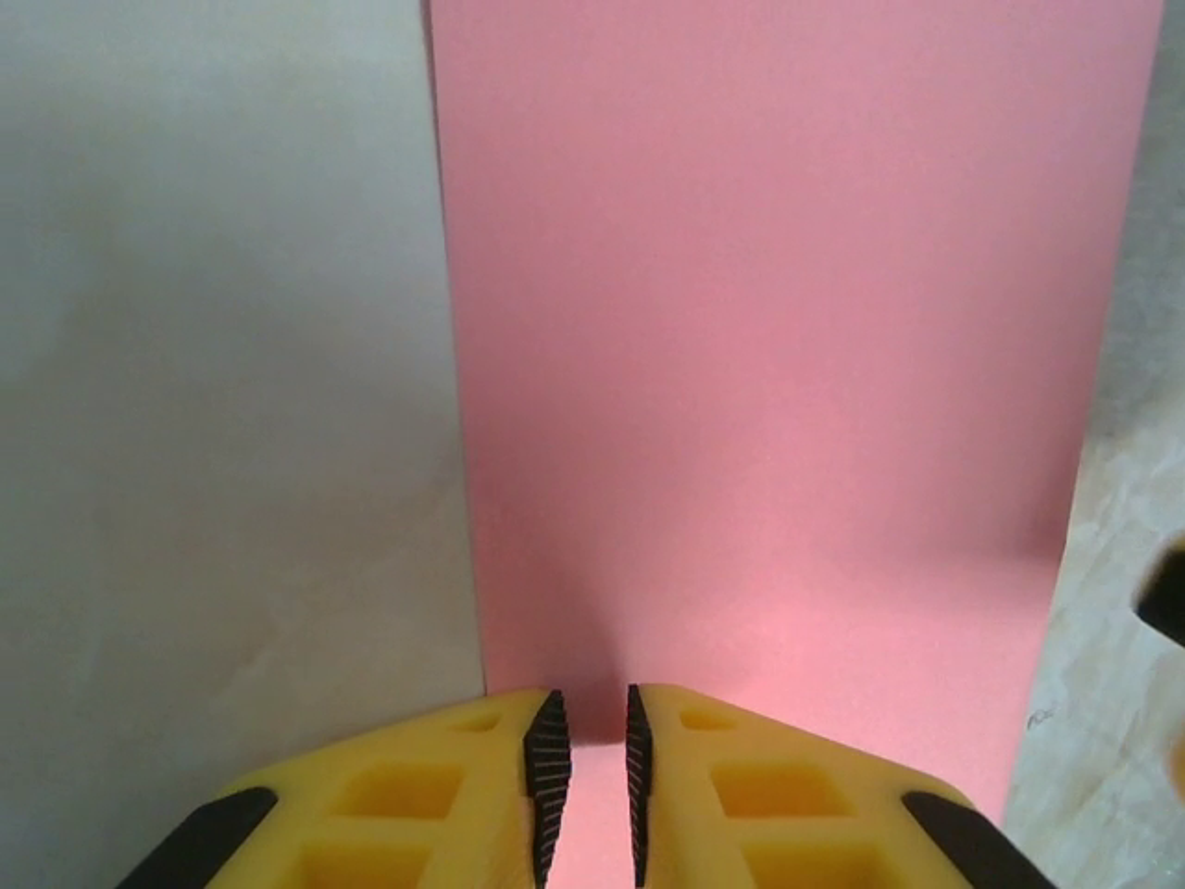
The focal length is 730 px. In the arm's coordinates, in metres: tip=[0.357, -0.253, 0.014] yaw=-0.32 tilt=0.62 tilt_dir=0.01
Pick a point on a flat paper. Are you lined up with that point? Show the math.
Flat paper: pixel (778, 371)
Where the gripper would land if lowered vertically: (586, 716)
Error right in the image ~ 0.029 m
Error up in the image ~ 0.043 m
Image right, in the arm's axes = (cos(yaw), sin(yaw)) = (cos(-0.32), sin(-0.32)) = (0.949, -0.315)
Image up, in the arm's axes = (-sin(yaw), cos(yaw)) = (0.315, 0.949)
Move = error right * image right + error up * image up = 0.029 * (0.949, -0.315) + 0.043 * (0.315, 0.949) = (0.041, 0.032) m
Goal = tip + move = (0.357, -0.253) + (0.041, 0.032) = (0.398, -0.221) m
Length of the move = sqrt(0.041**2 + 0.032**2) = 0.052 m
Lined up (within 0.02 m)? 0.052 >= 0.02, so no
